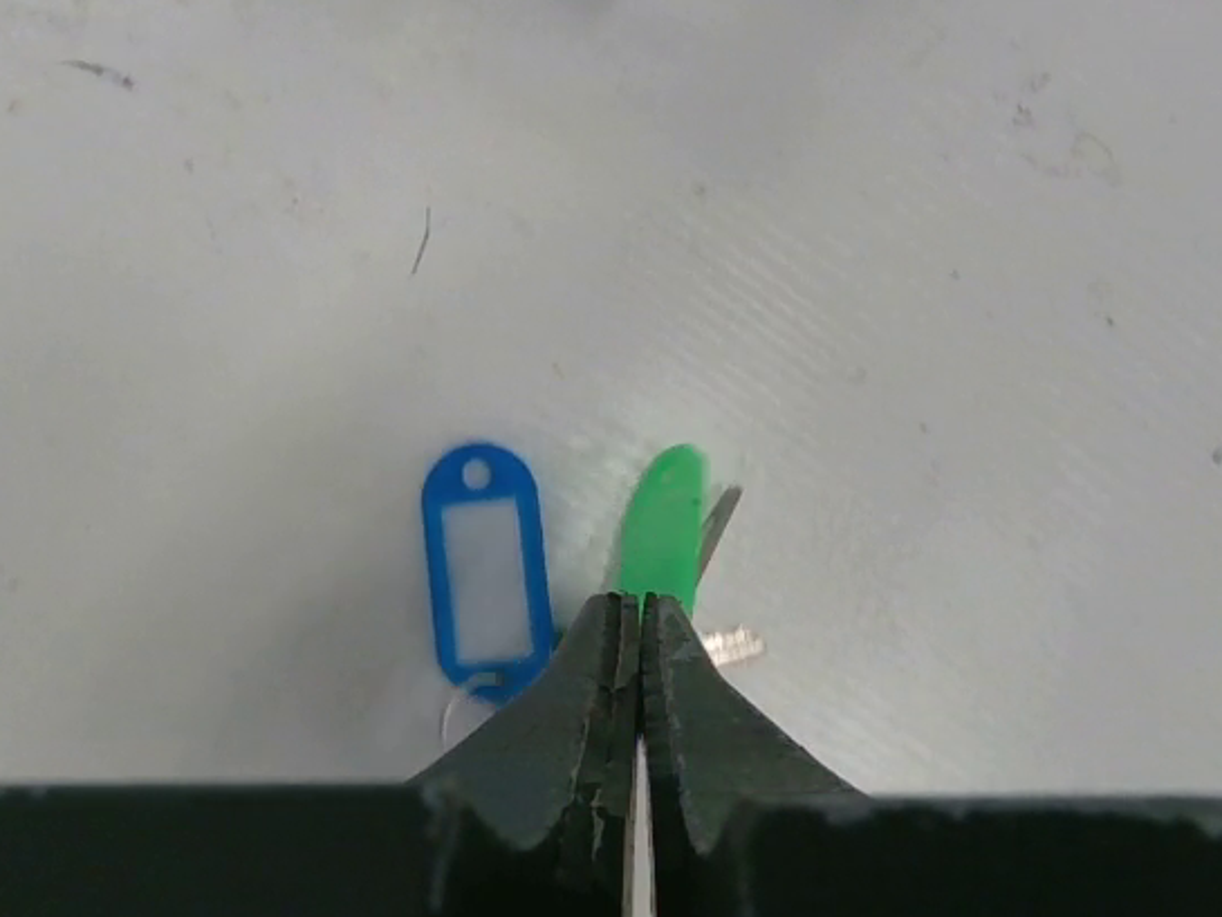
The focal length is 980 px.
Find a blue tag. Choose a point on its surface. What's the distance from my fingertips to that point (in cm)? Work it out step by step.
Where the fingertips would meet: at (641, 618), depth ≈ 14.9 cm
Blue tag: at (483, 534), depth ≈ 18.2 cm
Forward = object depth - fingertip depth = 18.2 - 14.9 = 3.3 cm
Right of the fingertips ≈ -3.0 cm
Down from the fingertips ≈ -1.1 cm
Straight-line distance = sqrt(forward^2 + right^2 + down^2) = sqrt(3.3^2 + (-3.0)^2 + (-1.1)^2) = 4.6 cm
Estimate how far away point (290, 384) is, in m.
0.181
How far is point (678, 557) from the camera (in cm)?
18.7
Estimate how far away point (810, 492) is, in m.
0.193
